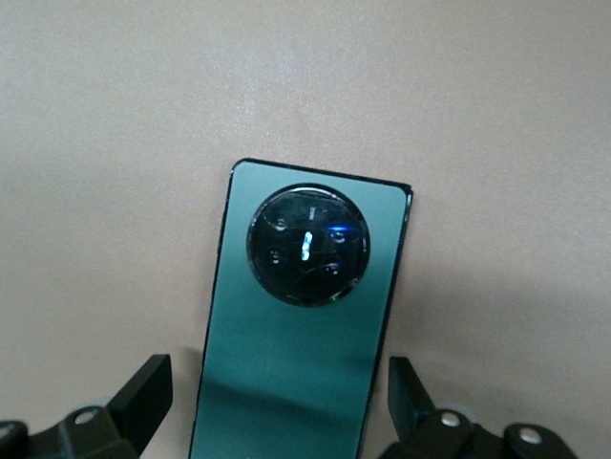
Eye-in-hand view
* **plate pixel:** not found
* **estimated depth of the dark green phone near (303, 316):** 14.8 cm
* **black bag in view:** false
